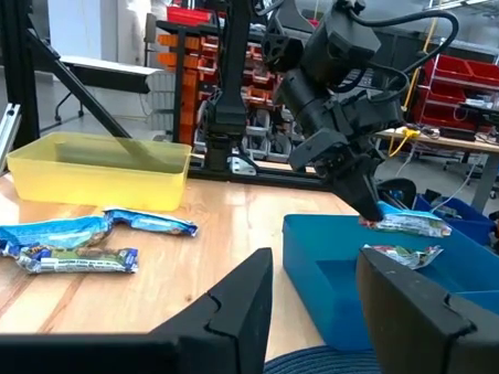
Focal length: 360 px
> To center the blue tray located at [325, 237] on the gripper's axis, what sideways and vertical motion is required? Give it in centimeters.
4.8 cm right and 17.1 cm down
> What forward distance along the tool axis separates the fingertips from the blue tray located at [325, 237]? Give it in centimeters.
~35.7 cm
